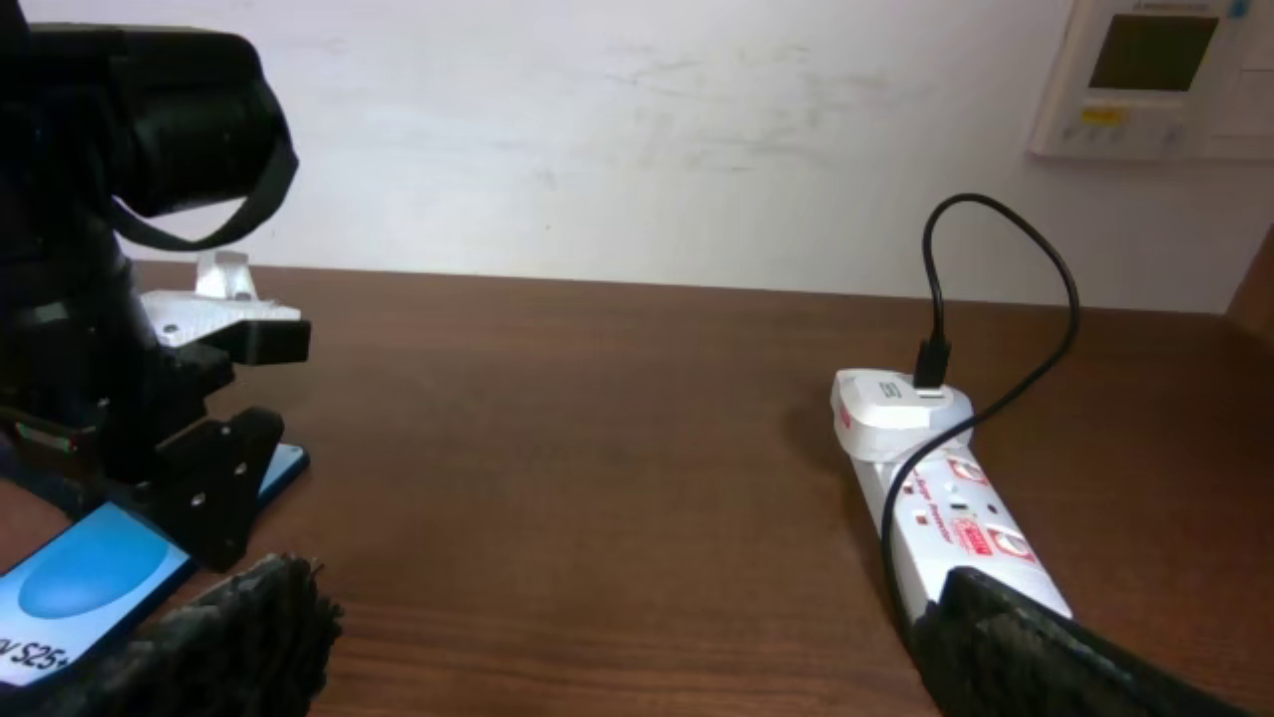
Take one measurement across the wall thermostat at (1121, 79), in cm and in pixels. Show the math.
Real size ~ 14.1 cm
Opposite edges: (1052, 79), (1235, 79)
Size in pixels = 1235 - 1052 = 183 px
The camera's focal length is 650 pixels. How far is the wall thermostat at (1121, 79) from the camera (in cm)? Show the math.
Depth = focal length * real size / size in pixels = 650 * 14.1 / 183 = 50.1 cm
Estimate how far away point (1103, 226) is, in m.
0.582
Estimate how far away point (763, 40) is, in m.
0.522
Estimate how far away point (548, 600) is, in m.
0.298
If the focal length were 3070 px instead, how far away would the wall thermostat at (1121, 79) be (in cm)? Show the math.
Depth = focal length * real size / size in pixels = 3070 * 14.1 / 183 = 236.5 cm
